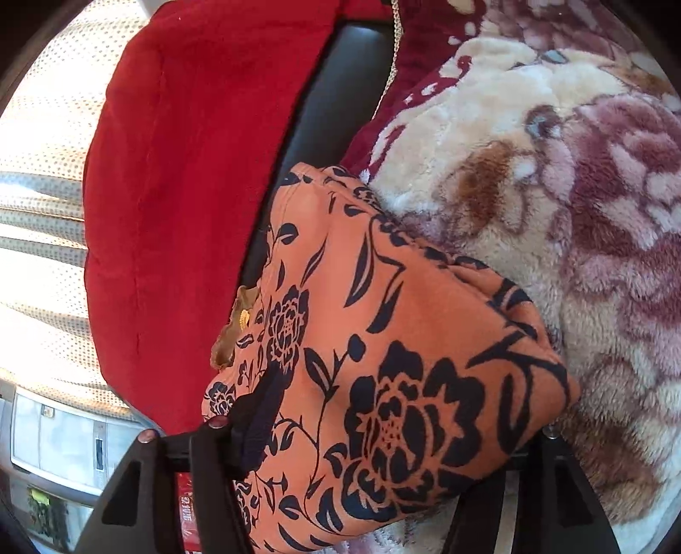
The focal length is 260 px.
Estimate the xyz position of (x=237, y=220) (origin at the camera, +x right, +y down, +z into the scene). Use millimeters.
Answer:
(-151, -112, 331)

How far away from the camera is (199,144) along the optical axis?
27.8 centimetres

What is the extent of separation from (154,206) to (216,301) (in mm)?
203

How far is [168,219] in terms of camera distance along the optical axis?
340mm

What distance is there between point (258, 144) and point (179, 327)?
0.384 meters

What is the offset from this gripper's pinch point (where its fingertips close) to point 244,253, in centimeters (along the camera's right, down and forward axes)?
(-14.7, -10.5, 22.5)

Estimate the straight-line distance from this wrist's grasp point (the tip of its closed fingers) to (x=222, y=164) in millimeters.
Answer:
325

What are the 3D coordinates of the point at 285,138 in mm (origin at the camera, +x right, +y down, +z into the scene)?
(-75, -202, 274)

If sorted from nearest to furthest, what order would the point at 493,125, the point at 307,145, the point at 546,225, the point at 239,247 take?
the point at 546,225, the point at 493,125, the point at 307,145, the point at 239,247

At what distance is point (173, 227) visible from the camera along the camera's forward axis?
34.6cm

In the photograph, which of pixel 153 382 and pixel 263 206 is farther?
pixel 153 382

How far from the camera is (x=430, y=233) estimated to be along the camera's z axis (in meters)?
0.136

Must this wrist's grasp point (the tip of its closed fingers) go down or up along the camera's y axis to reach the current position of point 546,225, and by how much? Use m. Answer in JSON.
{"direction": "up", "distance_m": 0.068}

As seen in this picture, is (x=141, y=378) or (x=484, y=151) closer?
(x=484, y=151)

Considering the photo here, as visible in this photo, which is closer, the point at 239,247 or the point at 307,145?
the point at 307,145

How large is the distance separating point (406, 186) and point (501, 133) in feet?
0.242

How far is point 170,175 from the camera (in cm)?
30.3

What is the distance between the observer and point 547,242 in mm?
82

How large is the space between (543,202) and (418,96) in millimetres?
151

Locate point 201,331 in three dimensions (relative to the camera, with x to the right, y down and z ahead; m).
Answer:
(-0.276, 0.060, 0.443)

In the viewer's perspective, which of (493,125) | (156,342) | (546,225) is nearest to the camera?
(546,225)

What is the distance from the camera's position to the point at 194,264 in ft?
1.228

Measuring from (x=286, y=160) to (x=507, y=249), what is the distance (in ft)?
0.932

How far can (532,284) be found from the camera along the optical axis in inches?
3.40

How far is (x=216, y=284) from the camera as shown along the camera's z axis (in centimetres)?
38.6

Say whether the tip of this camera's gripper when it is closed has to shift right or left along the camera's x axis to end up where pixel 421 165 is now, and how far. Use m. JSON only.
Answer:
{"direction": "right", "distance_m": 0.049}

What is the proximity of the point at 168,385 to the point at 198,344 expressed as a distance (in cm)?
26.0
